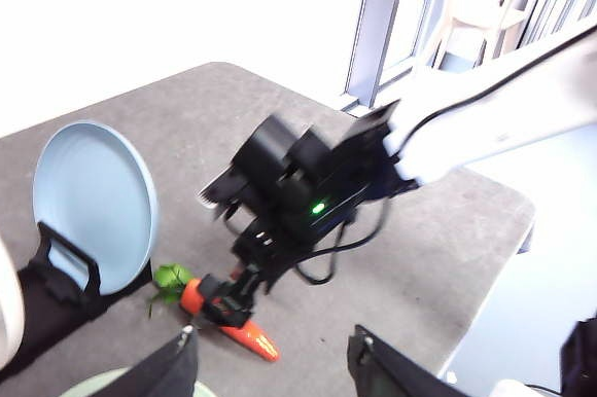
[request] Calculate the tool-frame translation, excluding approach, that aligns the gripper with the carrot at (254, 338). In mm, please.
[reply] It's 23 mm left and 214 mm down in the gripper's frame.
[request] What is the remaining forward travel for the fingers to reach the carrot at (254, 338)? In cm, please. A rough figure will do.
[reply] 35 cm.
